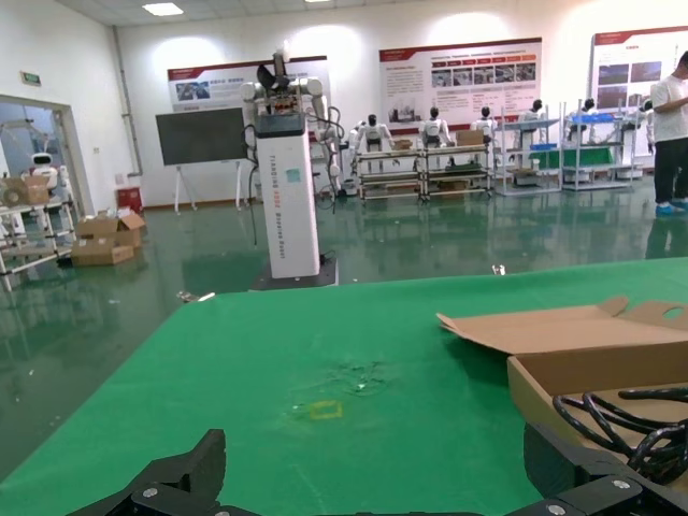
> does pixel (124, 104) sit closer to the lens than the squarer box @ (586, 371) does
No
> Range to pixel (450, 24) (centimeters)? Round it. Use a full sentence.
In this image, the depth of pixel (450, 24) is roughly 642 centimeters.
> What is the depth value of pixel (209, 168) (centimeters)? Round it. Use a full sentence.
The camera sees pixel (209, 168) at a depth of 684 centimeters.
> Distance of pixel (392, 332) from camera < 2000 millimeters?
Yes
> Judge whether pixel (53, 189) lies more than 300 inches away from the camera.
No
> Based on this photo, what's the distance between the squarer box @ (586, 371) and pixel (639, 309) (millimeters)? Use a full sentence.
distance from the squarer box @ (586, 371) to pixel (639, 309) is roughly 261 millimeters
